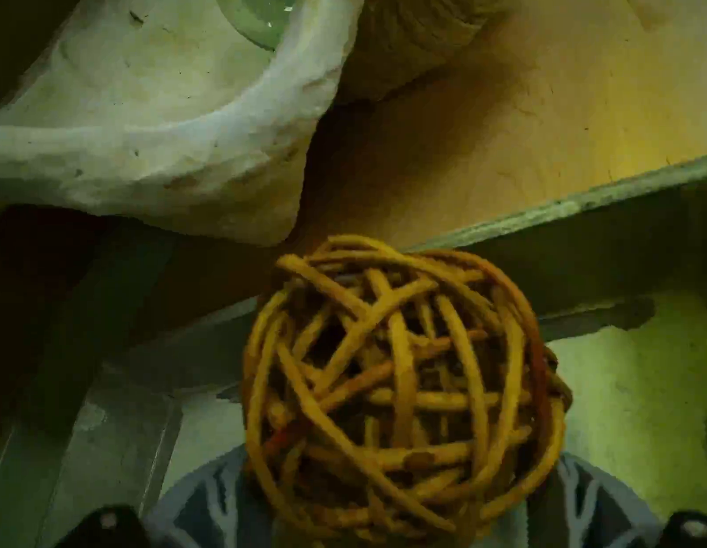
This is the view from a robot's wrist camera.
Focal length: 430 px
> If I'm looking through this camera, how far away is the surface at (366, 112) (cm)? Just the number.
32.0
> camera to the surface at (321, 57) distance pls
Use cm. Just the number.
12.6
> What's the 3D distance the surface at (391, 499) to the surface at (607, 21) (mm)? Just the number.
293
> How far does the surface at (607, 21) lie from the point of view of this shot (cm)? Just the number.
23.8
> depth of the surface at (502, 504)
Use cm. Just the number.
8.6
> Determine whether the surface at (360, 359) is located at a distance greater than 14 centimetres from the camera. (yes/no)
no
